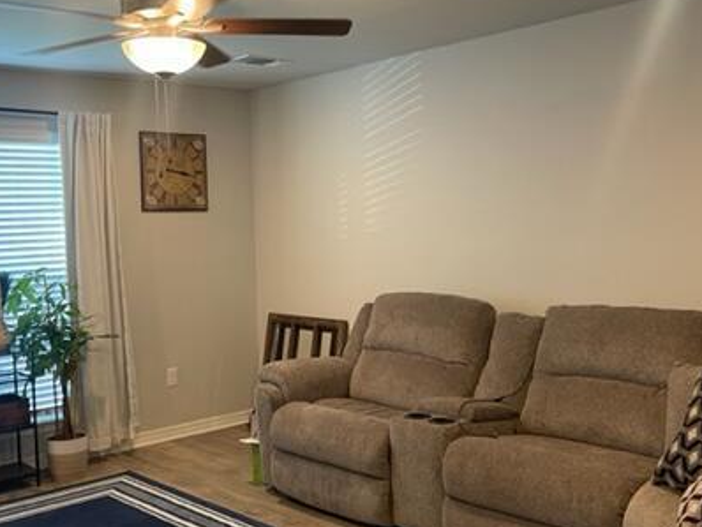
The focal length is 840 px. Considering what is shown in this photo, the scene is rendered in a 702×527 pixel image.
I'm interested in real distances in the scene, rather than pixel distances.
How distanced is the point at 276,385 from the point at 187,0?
7.68 ft

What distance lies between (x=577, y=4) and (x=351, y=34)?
108 cm

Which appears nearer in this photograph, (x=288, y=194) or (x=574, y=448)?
(x=574, y=448)

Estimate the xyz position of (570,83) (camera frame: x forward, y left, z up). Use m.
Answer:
(4.23, -1.07, 0.88)

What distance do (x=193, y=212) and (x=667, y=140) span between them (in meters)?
3.05

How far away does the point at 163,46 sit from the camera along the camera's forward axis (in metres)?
2.71

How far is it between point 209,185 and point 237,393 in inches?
59.1

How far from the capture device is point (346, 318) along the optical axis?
5.47m

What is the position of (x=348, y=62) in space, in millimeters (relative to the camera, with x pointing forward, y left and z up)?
(5081, 20, 1198)

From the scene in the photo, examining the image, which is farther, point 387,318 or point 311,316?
point 311,316

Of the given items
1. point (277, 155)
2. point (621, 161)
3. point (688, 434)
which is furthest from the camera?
point (277, 155)

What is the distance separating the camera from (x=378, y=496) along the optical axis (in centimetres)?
380

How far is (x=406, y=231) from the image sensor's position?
5.04 metres

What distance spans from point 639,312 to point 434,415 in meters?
0.98

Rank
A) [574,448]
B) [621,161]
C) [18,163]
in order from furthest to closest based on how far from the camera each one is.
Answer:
[18,163] → [621,161] → [574,448]

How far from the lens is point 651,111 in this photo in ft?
13.0

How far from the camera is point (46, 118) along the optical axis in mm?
4967

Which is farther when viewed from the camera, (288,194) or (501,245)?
(288,194)

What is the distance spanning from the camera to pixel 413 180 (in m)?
4.97

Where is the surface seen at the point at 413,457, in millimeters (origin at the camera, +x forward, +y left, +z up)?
(3675, -269, -843)

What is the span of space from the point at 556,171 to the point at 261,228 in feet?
7.80

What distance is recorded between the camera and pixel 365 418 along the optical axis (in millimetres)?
3983

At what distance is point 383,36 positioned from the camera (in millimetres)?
4388
